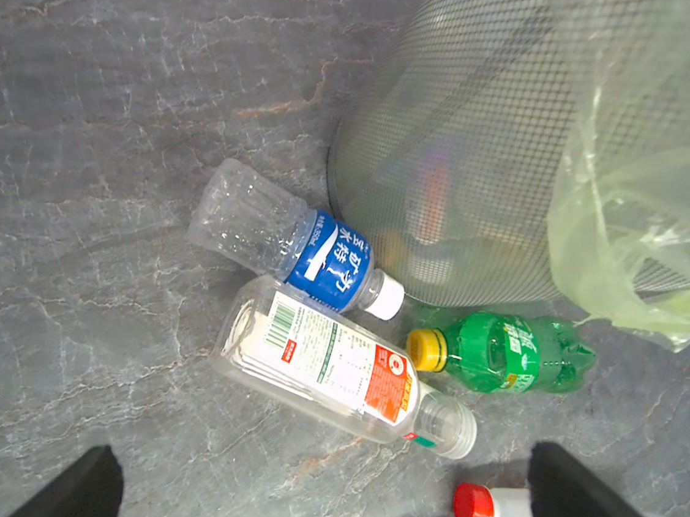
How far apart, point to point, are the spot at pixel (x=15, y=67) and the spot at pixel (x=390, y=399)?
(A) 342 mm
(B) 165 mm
(A)

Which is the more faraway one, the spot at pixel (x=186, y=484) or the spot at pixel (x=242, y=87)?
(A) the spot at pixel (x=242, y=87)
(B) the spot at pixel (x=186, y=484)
(A)

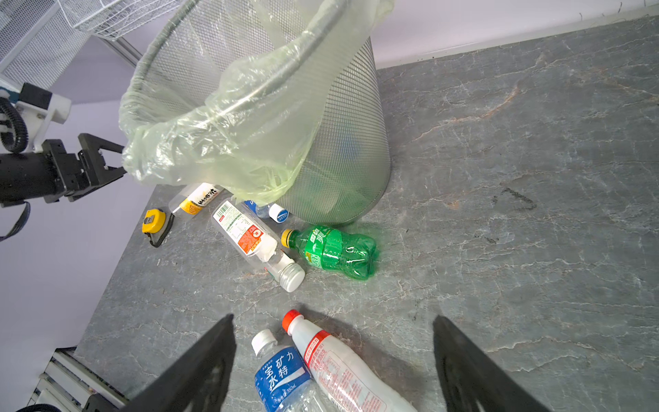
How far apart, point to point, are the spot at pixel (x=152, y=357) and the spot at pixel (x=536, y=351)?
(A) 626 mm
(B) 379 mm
(A)

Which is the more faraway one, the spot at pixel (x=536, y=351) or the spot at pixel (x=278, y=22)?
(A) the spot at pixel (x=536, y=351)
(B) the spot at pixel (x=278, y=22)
(B)

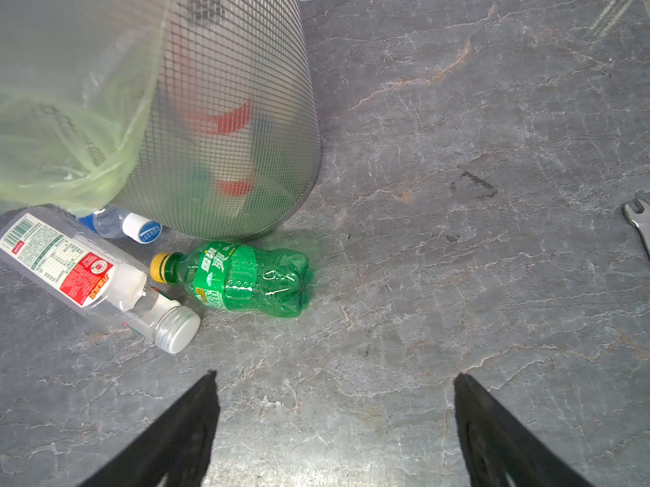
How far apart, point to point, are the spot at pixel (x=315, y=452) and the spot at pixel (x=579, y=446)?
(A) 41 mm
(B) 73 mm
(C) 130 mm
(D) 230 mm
(D)

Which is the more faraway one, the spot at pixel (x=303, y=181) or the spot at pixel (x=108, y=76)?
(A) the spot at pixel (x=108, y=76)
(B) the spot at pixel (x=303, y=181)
(B)

